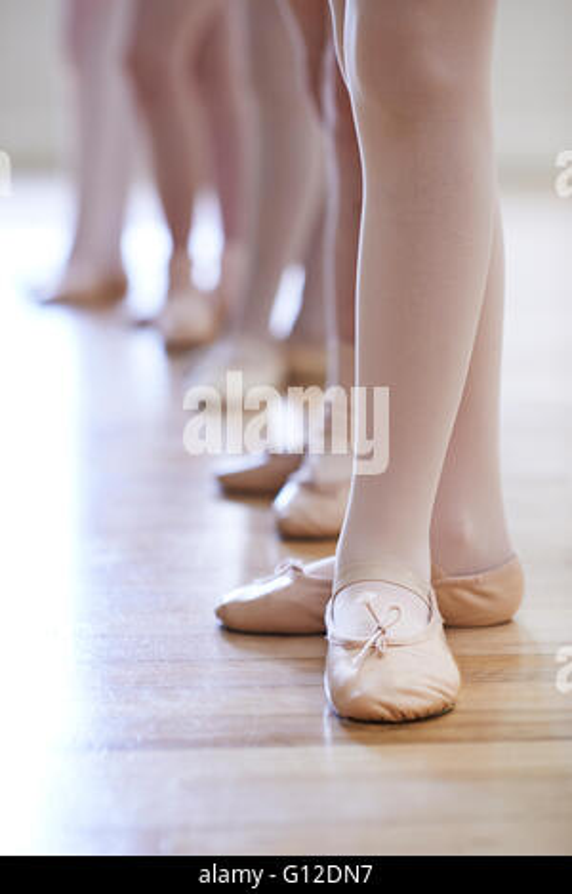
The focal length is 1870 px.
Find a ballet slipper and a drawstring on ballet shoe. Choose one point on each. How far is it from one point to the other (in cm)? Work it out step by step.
Ballet slipper: at (449, 591), depth ≈ 118.2 cm
Drawstring on ballet shoe: at (376, 635), depth ≈ 108.5 cm
Difference across the image ≈ 5.4 cm
Depth difference = 118.2 − 108.5 = 9.7 cm
Total distance = √(difference across the image² + depth difference²) = √(5.4² + 9.7²) = 11.1 cm
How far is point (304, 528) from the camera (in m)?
1.384
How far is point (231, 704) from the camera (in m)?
1.078
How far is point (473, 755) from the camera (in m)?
1.019
